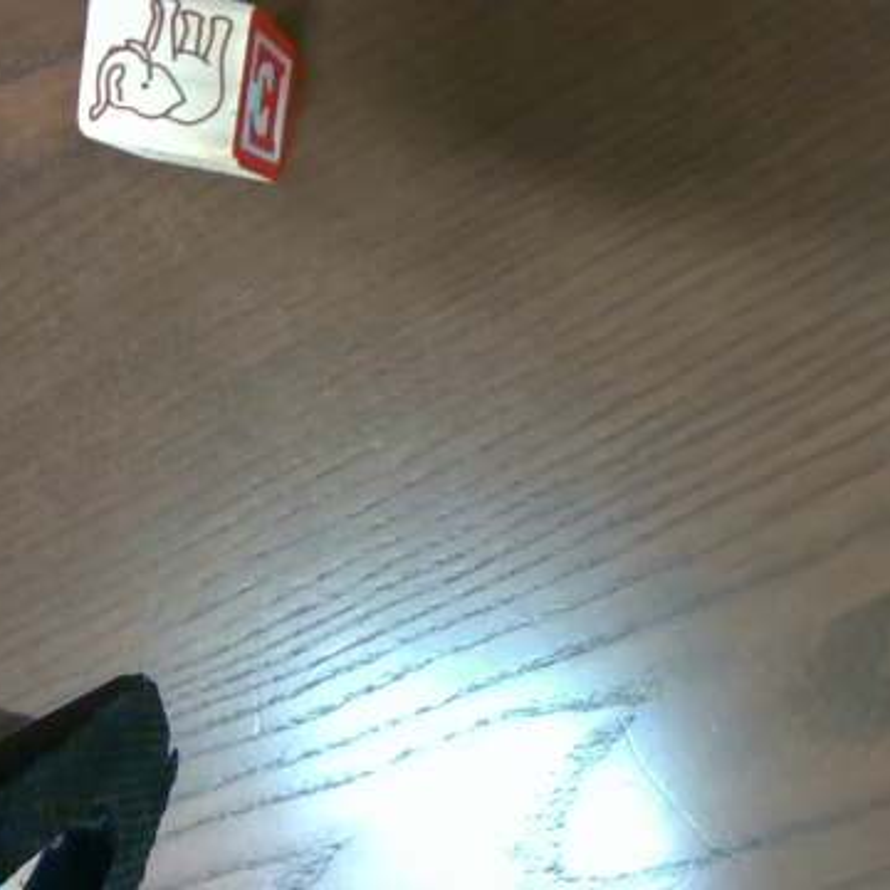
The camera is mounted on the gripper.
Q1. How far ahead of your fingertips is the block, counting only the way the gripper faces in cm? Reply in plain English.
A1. Something like 9.4 cm.

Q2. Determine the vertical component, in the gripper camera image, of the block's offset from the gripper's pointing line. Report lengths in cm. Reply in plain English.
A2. Jog 7.4 cm up.

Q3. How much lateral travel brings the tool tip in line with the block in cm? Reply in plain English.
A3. Approximately 6.8 cm left.

